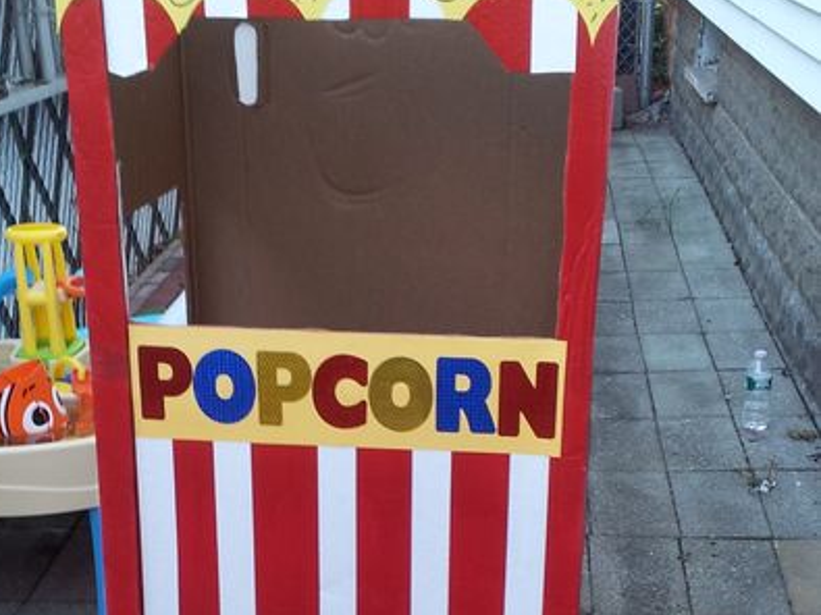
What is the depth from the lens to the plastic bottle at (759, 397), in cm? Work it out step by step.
Edge pixels: (760, 348), (754, 435)
Physical size across the line of sight ≈ 33.9 cm
Size in pixels = √((760 − 754)² + (435 − 348)²) = 87 px
Focal length ≈ 1240 px
Depth = focal length × physical size ÷ size in pixels = 1240 × 33.9 ÷ 87 = 483.2 cm
